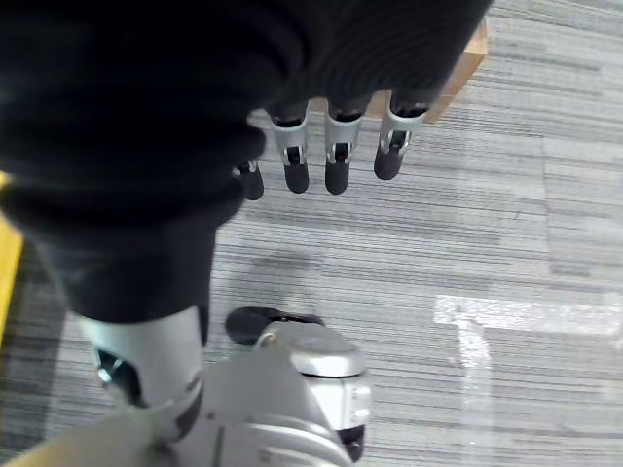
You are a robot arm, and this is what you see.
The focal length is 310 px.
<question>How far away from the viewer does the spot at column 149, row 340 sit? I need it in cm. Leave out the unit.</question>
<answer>6.3</answer>
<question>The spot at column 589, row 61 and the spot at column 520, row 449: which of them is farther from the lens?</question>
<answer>spot at column 589, row 61</answer>
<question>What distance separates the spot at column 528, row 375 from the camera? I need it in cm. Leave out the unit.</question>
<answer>55.4</answer>
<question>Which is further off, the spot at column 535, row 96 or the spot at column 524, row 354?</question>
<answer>spot at column 535, row 96</answer>
